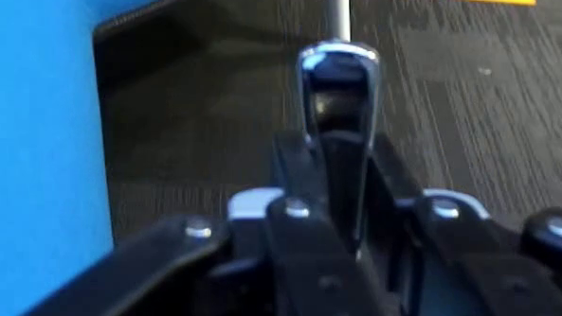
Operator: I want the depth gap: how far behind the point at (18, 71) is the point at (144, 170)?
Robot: Relative to the camera, the point at (144, 170) is deeper than the point at (18, 71) by 52.1 cm.
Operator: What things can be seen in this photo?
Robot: Black gripper parts, a shiny metal utensil, a blue object, a dark floor
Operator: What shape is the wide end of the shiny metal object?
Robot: It is a long, rounded shape, like an oval.
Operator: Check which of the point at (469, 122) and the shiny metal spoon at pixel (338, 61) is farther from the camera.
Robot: Between the point at (469, 122) and the shiny metal spoon at pixel (338, 61), the more distant from the lens is the point at (469, 122).
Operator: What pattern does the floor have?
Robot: The dark floor has thin, lighter streaks running across it.
